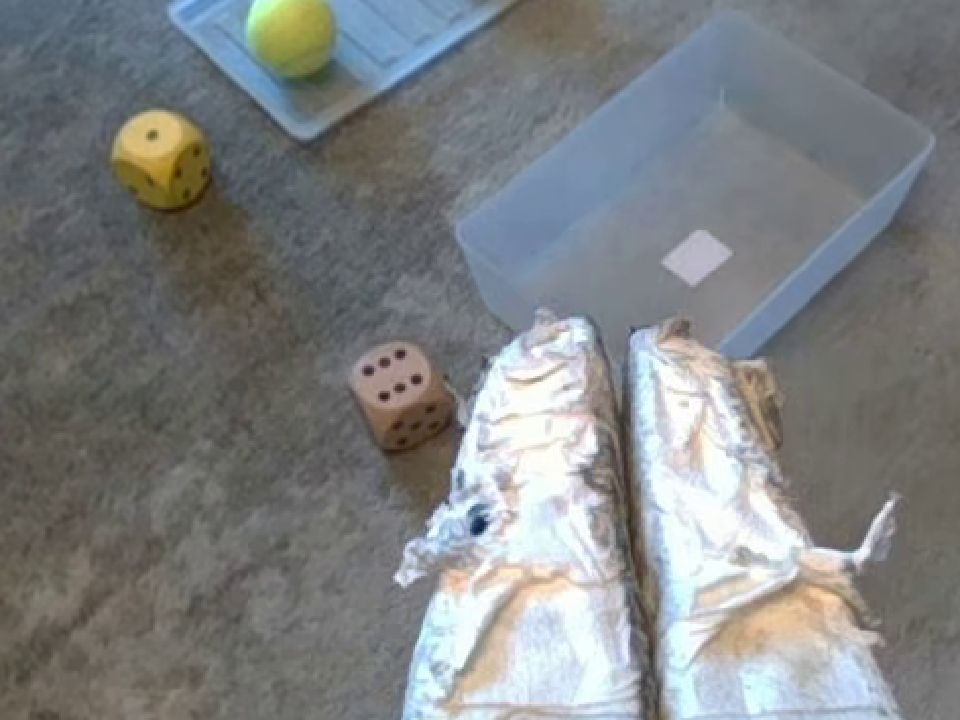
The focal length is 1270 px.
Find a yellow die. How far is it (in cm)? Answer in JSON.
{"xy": [162, 156], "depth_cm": 85.9}
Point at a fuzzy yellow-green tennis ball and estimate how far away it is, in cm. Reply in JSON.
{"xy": [294, 14], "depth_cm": 90.0}
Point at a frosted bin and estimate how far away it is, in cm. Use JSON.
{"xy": [722, 185], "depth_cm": 88.0}
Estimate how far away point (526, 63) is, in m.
0.946
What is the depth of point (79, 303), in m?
0.865
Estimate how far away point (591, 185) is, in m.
0.881
